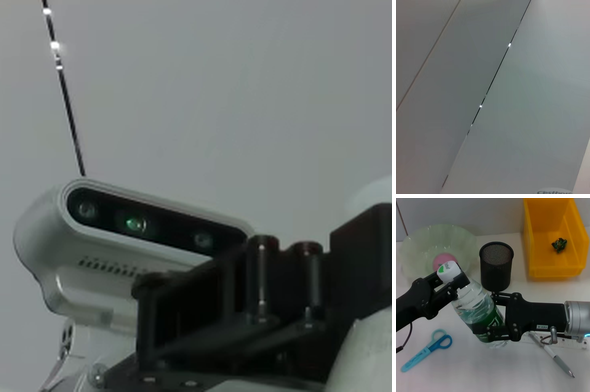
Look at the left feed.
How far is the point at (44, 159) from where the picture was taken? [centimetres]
73.8 cm
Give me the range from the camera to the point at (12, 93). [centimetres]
73.4 cm
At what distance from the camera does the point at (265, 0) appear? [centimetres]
76.6 cm
